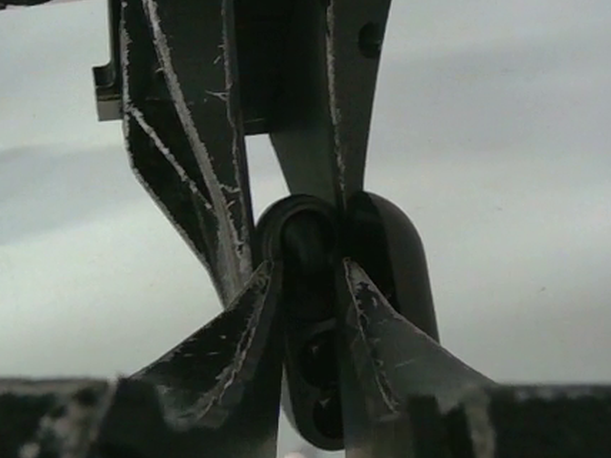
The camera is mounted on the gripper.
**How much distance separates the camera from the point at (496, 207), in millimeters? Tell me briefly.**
From the lens, the point at (496, 207) is about 516mm away.

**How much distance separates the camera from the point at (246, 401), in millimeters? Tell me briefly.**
From the lens, the point at (246, 401) is about 73mm away.

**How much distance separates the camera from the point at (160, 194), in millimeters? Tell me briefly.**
From the lens, the point at (160, 194) is about 192mm away.

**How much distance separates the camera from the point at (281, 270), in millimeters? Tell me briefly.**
From the lens, the point at (281, 270) is about 145mm away.

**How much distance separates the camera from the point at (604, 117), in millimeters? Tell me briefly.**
From the lens, the point at (604, 117) is about 556mm away.

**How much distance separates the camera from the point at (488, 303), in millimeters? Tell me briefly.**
From the lens, the point at (488, 303) is about 479mm away.

